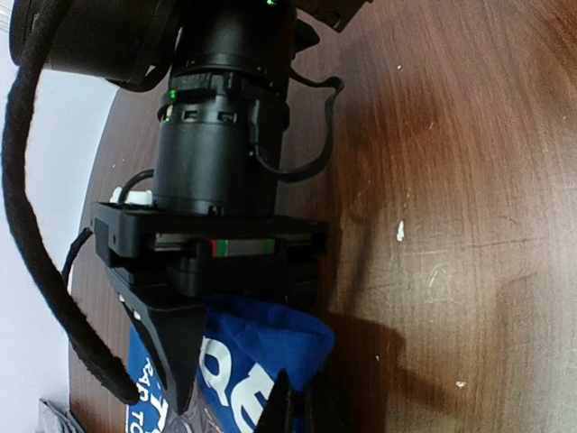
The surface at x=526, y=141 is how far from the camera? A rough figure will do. 11 cm.
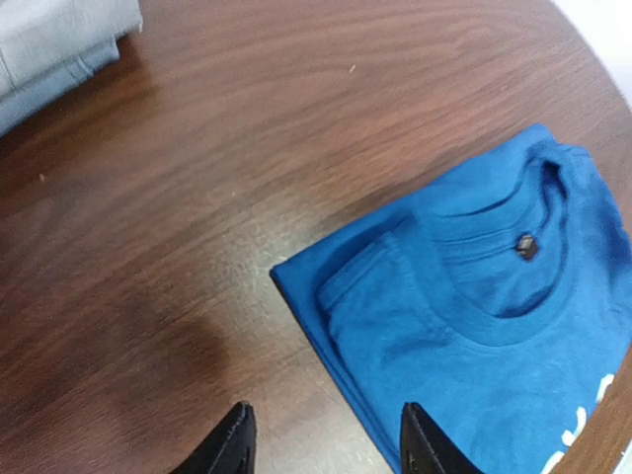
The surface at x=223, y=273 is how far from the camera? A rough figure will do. 16 cm.
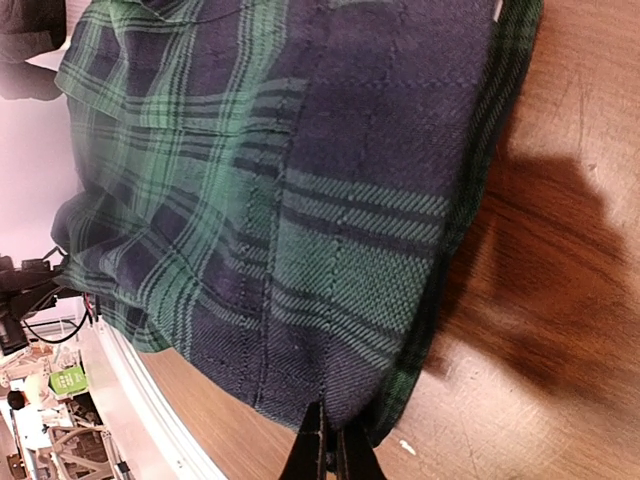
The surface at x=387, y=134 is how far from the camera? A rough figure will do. 10 cm.
